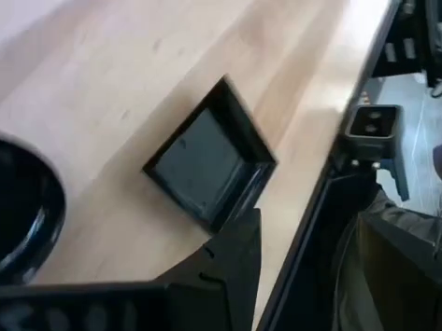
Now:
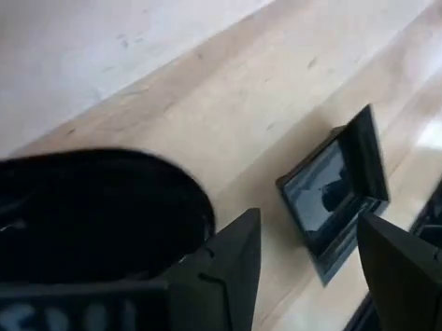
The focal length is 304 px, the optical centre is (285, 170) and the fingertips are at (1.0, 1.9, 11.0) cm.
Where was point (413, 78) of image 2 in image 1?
[279, 45]
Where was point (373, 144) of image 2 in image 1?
[243, 111]
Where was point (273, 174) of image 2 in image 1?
[143, 161]
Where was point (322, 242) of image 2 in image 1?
[217, 216]
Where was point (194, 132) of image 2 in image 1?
[32, 133]
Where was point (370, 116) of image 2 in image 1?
[229, 87]
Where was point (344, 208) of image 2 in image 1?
[234, 179]
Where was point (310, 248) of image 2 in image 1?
[204, 224]
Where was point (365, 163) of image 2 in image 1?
[245, 132]
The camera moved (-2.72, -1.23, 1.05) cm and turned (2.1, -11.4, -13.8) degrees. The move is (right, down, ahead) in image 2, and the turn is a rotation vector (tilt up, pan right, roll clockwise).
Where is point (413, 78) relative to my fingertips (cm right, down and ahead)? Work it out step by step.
Match in image 1: (279, 45)
Lens distortion: small
Without the rotation = (279, 45) rotated by (-2.1, 11.4, 13.8) degrees = (368, 64)
Shift in x = 368 - 413 = -45 px
Pixels from centre = 368 - 285 = 83 px
Depth = (focal length * move right - pixels from centre * move ahead) / shift = (304 * (-2.72) - 83 * 1.05) / (-45) = (-826.88 - 87.15) / (-45) = -914.03 / (-45) = 20.3 cm
Right of the camera = (x - centre x) * depth / focal length = (413 - 285) * 20.3 / 304 = 8.5 cm
Down from the camera = (y - centre y) * depth / focal length = (78 - 170) * 20.3 / 304 = -6.1 cm
Offset = (right, down, depth) - fingertips = (8.5, -6.1, 20.3) - (1.0, 1.9, 11.0) = (7.5, -8.0, 9.3) cm
Between the fingers? no
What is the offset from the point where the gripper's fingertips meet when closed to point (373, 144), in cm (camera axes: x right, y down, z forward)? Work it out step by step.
Match in image 1: (243, 111)
Lens distortion: small
Without the rotation = (243, 111) rotated by (-2.1, 11.4, 13.8) degrees = (317, 122)
Shift in x = 317 - 373 = -56 px
Pixels from centre = 317 - 285 = 32 px
Depth = (focal length * move right - pixels from centre * move ahead) / shift = (304 * (-2.72) - 32 * 1.05) / (-56) = (-826.88 - 33.6) / (-56) = -860.48 / (-56) = 15.4 cm
Right of the camera = (x - centre x) * depth / focal length = (373 - 285) * 15.4 / 304 = 4.5 cm
Down from the camera = (y - centre y) * depth / focal length = (144 - 170) * 15.4 / 304 = -1.3 cm
Offset = (right, down, depth) - fingertips = (4.5, -1.3, 15.4) - (1.0, 1.9, 11.0) = (3.5, -3.2, 4.4) cm
Between the fingers? no
